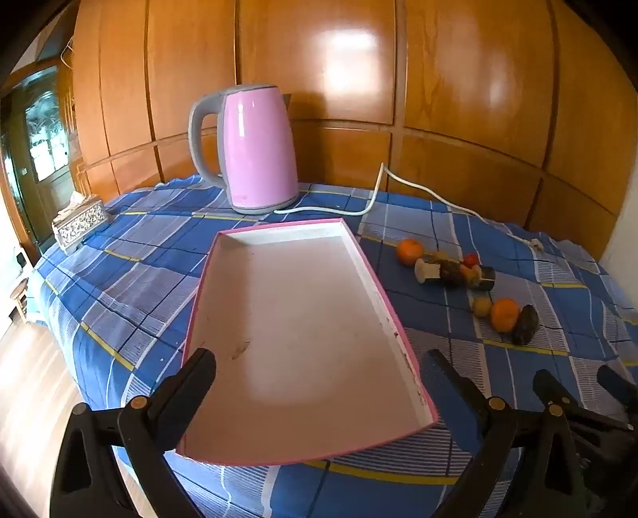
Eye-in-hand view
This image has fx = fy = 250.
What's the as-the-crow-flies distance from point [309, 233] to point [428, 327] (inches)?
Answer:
approximately 8.3 in
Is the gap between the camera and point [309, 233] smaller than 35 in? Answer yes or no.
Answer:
yes
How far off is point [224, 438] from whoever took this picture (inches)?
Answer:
approximately 6.0 in
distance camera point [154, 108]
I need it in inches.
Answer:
approximately 20.7 in
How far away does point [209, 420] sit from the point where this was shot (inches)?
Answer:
approximately 6.4 in
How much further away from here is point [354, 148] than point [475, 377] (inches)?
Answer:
approximately 12.1 in
